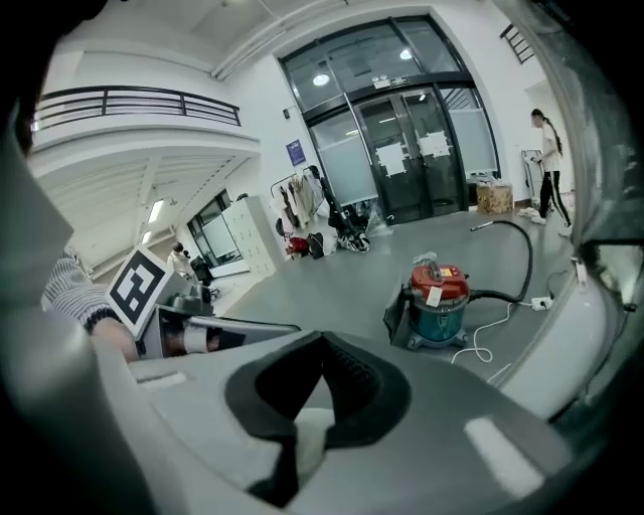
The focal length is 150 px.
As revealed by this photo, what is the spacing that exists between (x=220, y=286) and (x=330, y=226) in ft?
12.712

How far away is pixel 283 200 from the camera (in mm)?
2665

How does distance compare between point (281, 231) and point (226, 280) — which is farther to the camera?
point (226, 280)

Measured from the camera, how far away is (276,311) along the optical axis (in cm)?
161.5

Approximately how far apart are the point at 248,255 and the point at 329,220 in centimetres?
221.2

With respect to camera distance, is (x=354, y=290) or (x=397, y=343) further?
(x=354, y=290)

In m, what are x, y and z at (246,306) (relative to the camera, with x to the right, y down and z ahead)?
(-1.129, 0.725, 2.024)

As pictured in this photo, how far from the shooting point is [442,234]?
182.0 centimetres

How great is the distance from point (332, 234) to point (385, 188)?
139.6 centimetres

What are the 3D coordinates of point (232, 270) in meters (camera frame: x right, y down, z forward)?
(-3.124, 0.457, 4.793)

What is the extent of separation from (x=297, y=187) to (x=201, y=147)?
170.0 centimetres

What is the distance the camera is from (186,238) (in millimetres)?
5086

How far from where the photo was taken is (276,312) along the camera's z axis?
1598 millimetres

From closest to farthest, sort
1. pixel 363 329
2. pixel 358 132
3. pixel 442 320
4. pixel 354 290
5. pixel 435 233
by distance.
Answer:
pixel 442 320 → pixel 363 329 → pixel 354 290 → pixel 435 233 → pixel 358 132

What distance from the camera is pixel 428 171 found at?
2.275 meters

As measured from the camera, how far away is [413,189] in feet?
8.264

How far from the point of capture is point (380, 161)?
2483 mm
